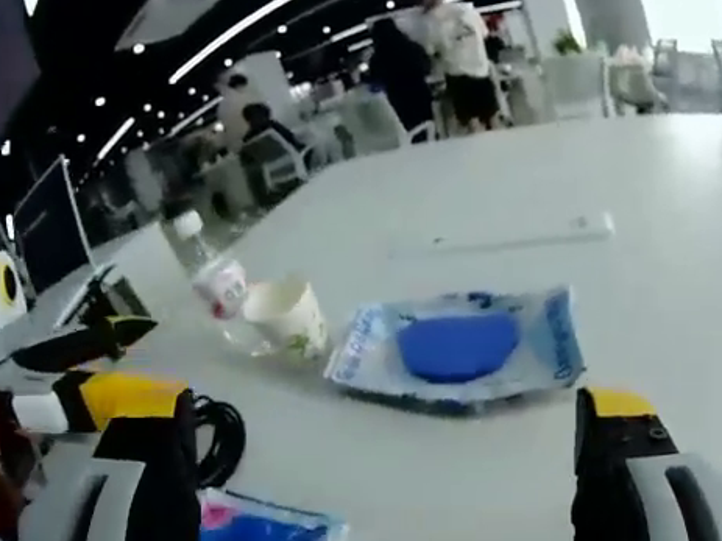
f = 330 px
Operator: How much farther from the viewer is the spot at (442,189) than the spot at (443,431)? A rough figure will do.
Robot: 37 centimeters more distance.
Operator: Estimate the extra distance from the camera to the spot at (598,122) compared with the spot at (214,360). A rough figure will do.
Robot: 26 centimeters behind.
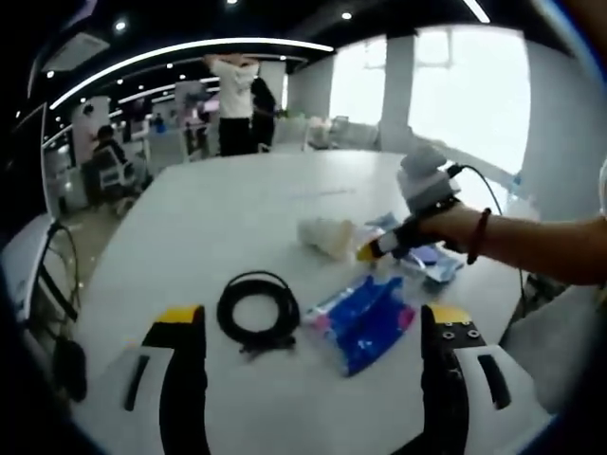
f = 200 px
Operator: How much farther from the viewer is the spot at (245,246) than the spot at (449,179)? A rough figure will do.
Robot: 16 centimeters more distance.
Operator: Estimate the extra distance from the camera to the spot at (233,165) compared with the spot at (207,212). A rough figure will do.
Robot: 37 centimeters behind.
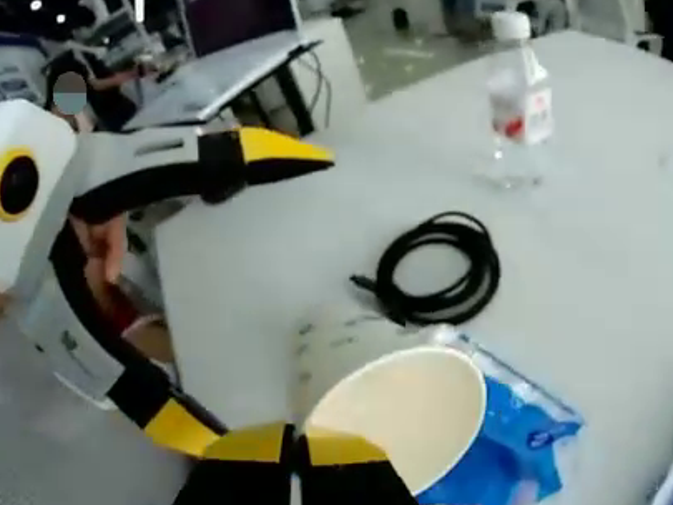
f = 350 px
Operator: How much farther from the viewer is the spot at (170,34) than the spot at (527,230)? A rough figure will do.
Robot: 285 centimeters more distance.
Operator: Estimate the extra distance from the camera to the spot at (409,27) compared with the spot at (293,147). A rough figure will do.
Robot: 355 centimeters behind.
